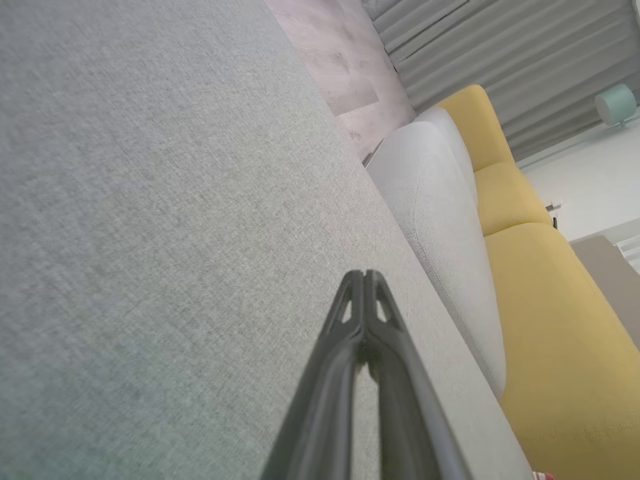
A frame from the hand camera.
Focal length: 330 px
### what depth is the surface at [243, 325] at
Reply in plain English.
0.151m, roughly.

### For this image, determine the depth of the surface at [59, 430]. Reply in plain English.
I'd say 0.095m.

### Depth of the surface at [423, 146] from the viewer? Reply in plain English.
It's 1.076m away.

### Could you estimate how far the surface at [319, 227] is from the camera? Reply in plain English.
0.229m from the camera.

